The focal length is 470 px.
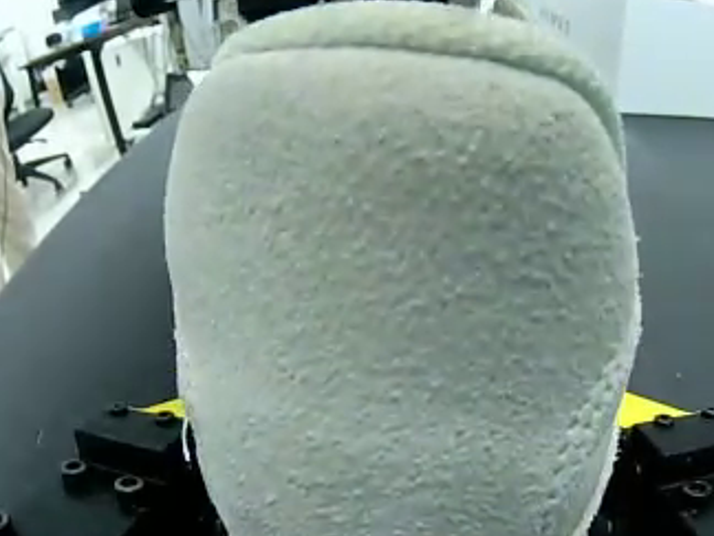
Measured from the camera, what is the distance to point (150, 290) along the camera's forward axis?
0.668 ft

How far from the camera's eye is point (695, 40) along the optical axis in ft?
0.82

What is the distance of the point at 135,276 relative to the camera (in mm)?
213

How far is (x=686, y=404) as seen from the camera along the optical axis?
0.391 feet

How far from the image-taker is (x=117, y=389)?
0.16 meters

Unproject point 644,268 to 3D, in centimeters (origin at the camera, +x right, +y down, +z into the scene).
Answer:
(12.2, 0.2, 17.2)

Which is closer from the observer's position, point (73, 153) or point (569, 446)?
point (569, 446)

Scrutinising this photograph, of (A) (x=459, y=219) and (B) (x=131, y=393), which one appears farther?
(B) (x=131, y=393)

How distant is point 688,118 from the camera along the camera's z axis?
0.29 metres

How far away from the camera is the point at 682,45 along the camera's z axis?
10.02 inches

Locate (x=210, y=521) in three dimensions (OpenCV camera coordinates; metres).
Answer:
(-0.032, 0.053, 0.084)

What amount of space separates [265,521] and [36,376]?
166 millimetres

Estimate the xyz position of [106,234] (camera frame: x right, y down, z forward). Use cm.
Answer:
(-14.9, -1.6, 24.9)

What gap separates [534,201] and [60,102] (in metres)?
4.82

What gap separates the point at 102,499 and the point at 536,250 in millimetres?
77

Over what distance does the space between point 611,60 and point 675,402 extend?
0.917ft

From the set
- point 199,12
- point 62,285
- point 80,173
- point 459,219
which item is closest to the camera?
point 459,219

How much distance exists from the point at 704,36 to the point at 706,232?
189mm

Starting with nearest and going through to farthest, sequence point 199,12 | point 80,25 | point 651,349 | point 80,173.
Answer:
point 651,349, point 80,25, point 199,12, point 80,173

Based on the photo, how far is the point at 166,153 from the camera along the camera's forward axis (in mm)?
336

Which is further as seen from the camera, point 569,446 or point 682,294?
point 682,294

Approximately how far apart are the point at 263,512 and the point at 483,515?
3.1 cm

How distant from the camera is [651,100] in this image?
0.29m
